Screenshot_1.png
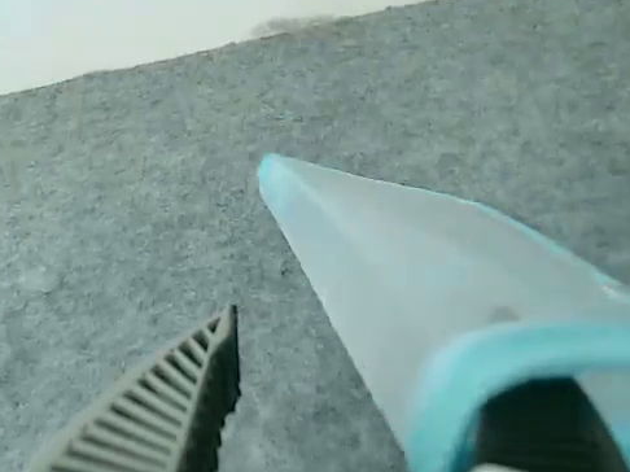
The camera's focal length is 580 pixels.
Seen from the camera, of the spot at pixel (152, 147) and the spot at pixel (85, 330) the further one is the spot at pixel (152, 147).
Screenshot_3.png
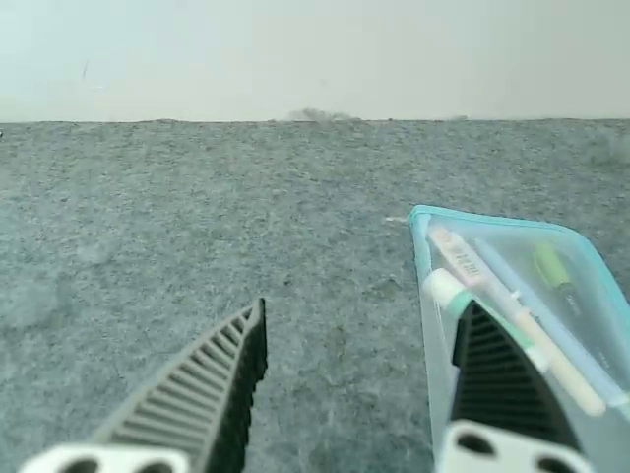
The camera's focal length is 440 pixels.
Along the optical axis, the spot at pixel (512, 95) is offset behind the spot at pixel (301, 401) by 25 cm.
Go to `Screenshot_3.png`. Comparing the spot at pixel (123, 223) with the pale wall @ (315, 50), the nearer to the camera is the spot at pixel (123, 223).
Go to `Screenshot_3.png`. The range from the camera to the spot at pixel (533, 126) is 48 cm.
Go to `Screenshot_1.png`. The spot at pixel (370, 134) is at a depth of 38 cm.
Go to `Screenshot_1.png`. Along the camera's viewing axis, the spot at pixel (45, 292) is 32 cm out.
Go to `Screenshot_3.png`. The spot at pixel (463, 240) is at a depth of 32 cm.
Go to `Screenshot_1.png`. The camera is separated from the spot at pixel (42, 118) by 42 cm.
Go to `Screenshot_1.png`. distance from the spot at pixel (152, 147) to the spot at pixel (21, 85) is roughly 16 cm
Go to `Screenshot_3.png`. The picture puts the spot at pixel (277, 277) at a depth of 31 cm.
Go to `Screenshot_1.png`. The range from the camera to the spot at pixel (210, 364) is 11 cm.
